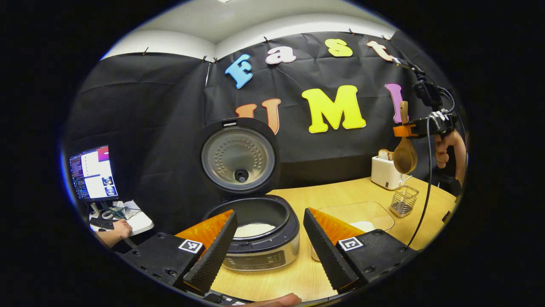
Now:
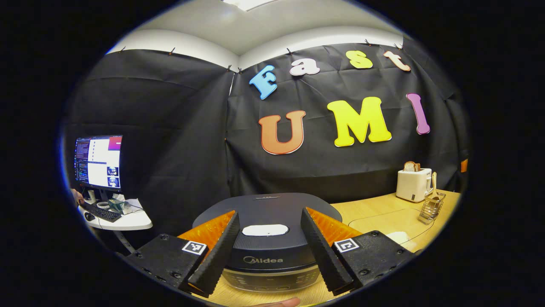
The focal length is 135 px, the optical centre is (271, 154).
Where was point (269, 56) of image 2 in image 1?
[246, 45]
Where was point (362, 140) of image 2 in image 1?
[335, 127]
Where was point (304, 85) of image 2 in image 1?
[279, 73]
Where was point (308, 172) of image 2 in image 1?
[285, 158]
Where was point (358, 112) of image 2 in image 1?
[333, 100]
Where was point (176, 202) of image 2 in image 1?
[168, 196]
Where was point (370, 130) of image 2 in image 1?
[344, 118]
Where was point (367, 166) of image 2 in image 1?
[341, 151]
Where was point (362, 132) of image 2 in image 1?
[336, 119]
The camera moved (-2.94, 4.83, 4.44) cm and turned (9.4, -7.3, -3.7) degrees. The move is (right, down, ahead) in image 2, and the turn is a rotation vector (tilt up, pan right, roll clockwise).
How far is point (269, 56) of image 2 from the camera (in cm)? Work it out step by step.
In image 1: (246, 45)
Lens distortion: too large to triangulate
Depth: about 97.3 cm
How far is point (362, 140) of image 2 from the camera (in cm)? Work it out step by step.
In image 1: (335, 127)
Lens distortion: too large to triangulate
Depth: about 56.6 cm
